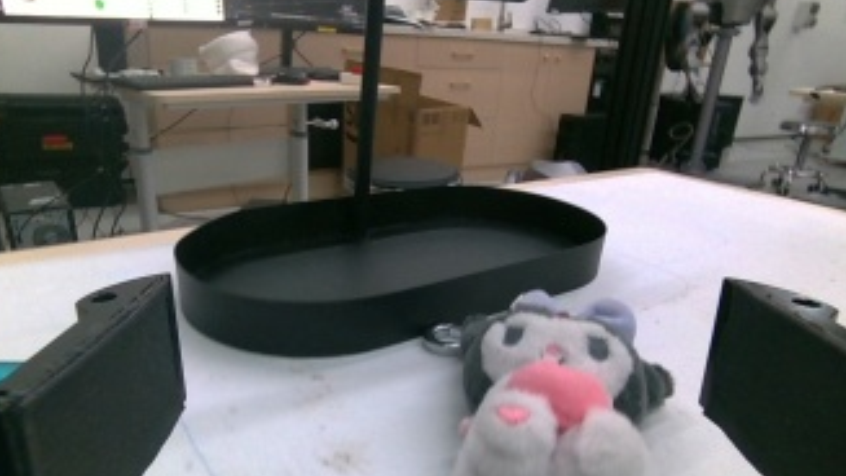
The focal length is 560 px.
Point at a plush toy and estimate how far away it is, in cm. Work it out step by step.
Location: (562, 386)
Endpoints: (465, 425), (642, 443)
Span in the image = √((642 - 465)² + (443 - 425)²) = 178 px
Actual span ≈ 4.5 cm
Depth = focal length × actual span / span in the image = 560 × 4.5 / 178 = 14.2 cm
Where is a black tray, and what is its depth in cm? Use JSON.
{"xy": [327, 275], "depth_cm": 35.3}
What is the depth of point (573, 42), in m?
3.336
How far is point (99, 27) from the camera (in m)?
1.543
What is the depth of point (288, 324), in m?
0.258
